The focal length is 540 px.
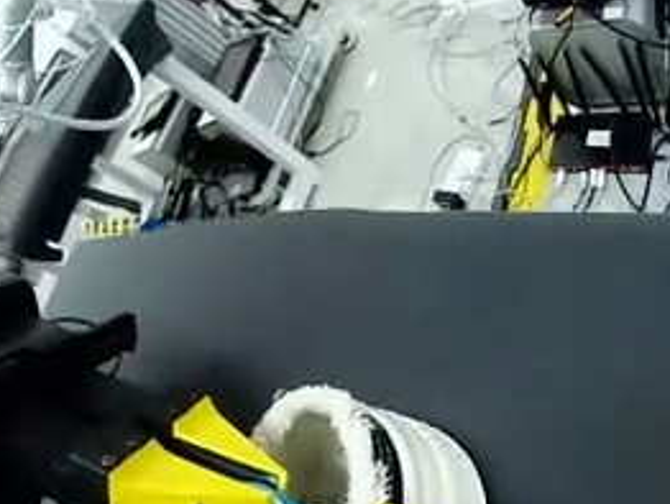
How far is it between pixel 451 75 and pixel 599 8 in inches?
29.64

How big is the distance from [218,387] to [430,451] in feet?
0.49

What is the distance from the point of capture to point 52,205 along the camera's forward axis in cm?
109.3

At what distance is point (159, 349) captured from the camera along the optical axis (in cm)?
32.6

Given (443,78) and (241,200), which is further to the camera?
(241,200)

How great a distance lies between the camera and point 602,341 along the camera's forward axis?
0.15 metres

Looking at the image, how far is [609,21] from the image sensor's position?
2.484 feet

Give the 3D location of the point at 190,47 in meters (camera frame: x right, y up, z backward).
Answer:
(-0.480, 0.716, -1.726)

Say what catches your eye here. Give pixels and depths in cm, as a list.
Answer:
- fleecy collar (351,443): 13.8 cm

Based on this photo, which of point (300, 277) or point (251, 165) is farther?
point (251, 165)

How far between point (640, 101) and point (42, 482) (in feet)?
3.47

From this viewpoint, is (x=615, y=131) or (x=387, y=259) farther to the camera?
(x=615, y=131)

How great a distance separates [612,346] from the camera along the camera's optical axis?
0.15 meters

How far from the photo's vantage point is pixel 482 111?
1363mm

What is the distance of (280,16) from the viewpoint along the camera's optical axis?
2082 mm

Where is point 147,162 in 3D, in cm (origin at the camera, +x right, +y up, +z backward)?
(-75.2, 37.7, -208.4)

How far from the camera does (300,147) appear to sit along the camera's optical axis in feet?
5.80

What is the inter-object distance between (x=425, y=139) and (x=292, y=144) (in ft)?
1.55
